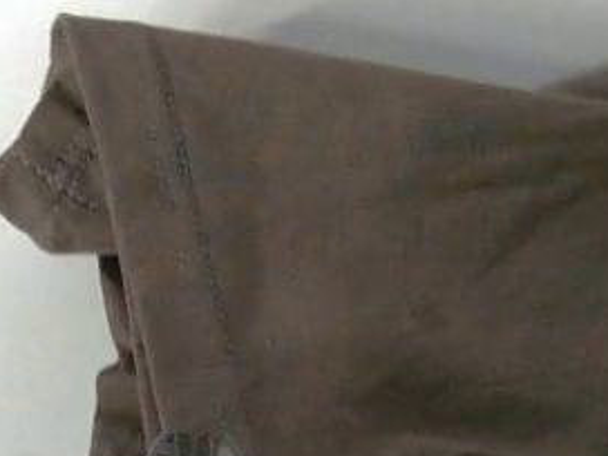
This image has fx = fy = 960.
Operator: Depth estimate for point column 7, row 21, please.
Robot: about 10.4 in
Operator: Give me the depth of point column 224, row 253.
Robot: about 8.8 in
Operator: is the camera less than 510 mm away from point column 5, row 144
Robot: yes
